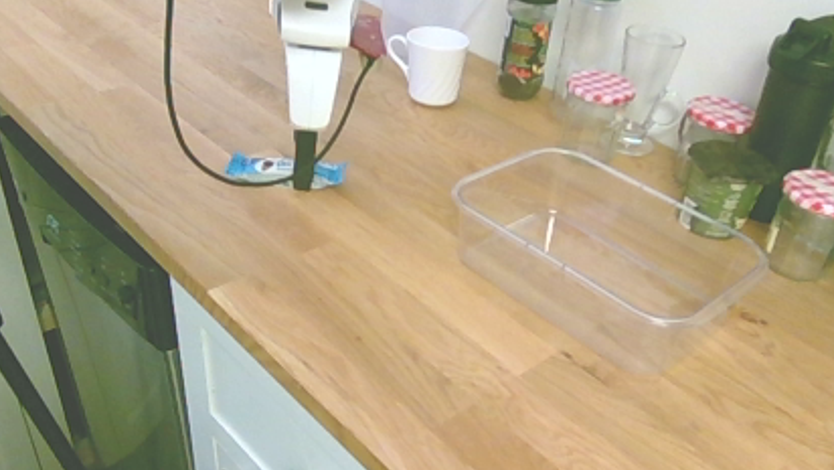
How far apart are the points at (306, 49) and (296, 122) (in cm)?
6.8
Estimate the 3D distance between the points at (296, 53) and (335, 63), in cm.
3.6
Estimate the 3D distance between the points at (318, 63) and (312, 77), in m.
0.01
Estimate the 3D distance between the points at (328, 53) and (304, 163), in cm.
13.7
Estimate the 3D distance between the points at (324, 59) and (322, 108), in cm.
4.4
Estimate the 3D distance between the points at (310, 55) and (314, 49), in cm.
0.8
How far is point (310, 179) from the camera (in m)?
0.84
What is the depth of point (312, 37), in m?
0.71
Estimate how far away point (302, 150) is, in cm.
81.5
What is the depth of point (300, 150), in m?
0.81
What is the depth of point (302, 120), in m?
0.75
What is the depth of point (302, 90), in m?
0.73
